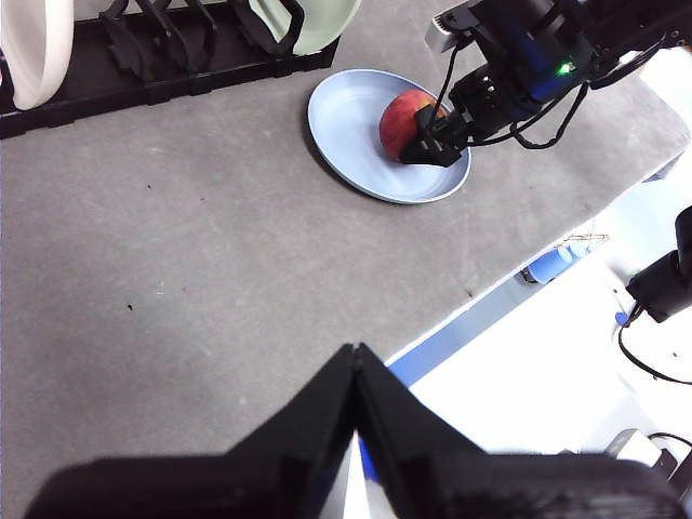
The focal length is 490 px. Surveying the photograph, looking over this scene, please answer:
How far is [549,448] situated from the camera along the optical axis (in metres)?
0.437

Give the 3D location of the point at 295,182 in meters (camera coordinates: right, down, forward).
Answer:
(-0.060, -0.080, 0.505)

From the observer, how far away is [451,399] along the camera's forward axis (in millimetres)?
434

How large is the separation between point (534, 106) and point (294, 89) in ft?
0.909

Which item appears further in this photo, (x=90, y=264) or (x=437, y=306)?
(x=437, y=306)

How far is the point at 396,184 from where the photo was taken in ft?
1.772

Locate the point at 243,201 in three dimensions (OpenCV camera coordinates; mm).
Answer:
(-106, -57, 474)

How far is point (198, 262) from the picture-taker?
0.429 meters

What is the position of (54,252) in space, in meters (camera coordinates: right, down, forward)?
(-0.239, -0.006, 0.395)

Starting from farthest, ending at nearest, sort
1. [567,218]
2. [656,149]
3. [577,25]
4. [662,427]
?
[656,149]
[567,218]
[662,427]
[577,25]

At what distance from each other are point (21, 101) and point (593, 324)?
58.0cm

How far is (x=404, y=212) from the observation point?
1.737 feet

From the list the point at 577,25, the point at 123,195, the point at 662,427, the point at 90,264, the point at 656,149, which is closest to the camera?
the point at 577,25

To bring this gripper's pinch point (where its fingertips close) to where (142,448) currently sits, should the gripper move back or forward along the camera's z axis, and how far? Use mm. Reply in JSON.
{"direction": "forward", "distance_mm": 225}

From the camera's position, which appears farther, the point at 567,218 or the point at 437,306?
the point at 567,218

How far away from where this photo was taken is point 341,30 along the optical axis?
52.1 centimetres

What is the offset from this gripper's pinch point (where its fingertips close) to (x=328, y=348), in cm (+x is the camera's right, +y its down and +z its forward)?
(-2.4, 4.8, 30.4)

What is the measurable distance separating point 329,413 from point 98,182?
0.421 m

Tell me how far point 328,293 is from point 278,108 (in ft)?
0.754

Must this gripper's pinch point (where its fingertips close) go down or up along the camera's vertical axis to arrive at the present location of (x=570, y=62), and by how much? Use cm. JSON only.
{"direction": "up", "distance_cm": 17.8}

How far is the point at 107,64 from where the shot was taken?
1.632 ft

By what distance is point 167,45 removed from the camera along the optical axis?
1.593 ft

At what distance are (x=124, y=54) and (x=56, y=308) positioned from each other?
27.1 centimetres

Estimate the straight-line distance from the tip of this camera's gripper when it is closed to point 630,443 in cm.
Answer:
30.1

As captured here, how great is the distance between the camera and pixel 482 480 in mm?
53

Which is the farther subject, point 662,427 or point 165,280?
point 662,427

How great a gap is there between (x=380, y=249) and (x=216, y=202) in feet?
0.541
